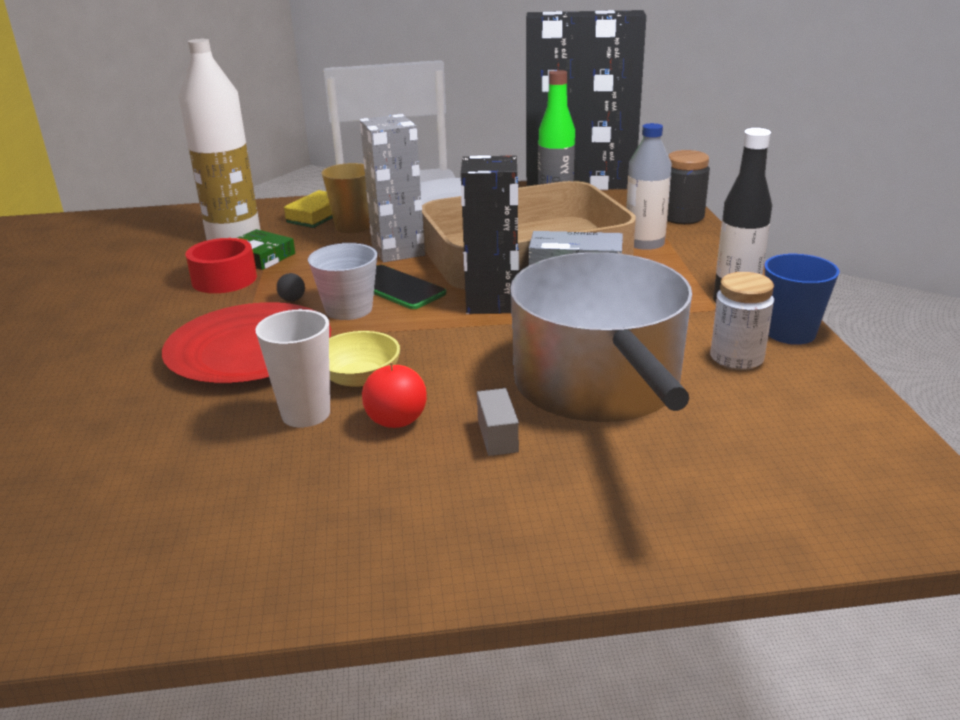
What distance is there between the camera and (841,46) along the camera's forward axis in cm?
309.1

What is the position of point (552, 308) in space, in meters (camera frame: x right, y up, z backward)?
(0.090, 0.064, -1.076)

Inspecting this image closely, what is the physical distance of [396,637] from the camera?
69.3 centimetres

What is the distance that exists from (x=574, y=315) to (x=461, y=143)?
3295 millimetres

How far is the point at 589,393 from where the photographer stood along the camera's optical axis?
3.043 feet

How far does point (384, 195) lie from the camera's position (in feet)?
4.211

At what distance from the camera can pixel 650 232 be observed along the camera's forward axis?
1.335 meters

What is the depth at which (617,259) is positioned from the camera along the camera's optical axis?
105.2 centimetres

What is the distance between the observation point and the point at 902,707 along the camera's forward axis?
5.606ft

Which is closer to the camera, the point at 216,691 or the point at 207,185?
the point at 207,185

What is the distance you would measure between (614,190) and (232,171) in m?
0.674

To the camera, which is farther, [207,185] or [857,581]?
[207,185]

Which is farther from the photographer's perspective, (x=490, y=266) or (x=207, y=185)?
(x=207, y=185)

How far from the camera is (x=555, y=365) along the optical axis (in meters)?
0.927

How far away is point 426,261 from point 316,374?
0.453 m

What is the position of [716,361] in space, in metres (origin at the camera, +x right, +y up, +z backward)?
(0.282, -0.002, -1.037)

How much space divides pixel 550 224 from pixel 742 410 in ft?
1.929
